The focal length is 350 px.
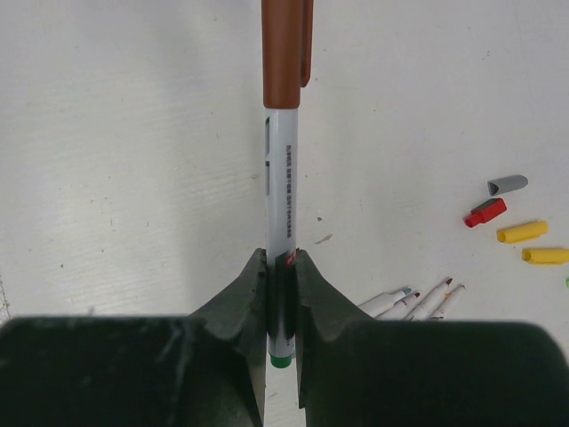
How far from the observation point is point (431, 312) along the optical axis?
28.6 centimetres

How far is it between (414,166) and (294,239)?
0.668 feet

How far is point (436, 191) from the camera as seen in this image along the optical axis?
290 mm

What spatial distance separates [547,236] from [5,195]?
0.44 metres

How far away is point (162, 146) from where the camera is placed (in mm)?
255

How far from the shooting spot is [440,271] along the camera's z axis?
0.953ft

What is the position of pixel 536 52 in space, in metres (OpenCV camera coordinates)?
(0.224, -0.146, 0.306)

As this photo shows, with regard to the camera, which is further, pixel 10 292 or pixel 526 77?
pixel 526 77

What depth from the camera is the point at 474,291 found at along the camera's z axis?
296 millimetres

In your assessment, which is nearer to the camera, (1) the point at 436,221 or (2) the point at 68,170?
(2) the point at 68,170

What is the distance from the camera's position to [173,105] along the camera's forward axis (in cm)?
25.6

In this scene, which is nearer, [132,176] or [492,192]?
[132,176]

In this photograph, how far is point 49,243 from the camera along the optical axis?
243mm

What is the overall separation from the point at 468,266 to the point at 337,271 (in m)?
0.12

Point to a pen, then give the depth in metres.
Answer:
(283, 169), 0.106 metres

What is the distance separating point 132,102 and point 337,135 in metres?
0.16

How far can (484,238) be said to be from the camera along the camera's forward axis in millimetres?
297

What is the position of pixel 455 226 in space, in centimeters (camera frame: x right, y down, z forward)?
(14.4, 0.9, 29.3)
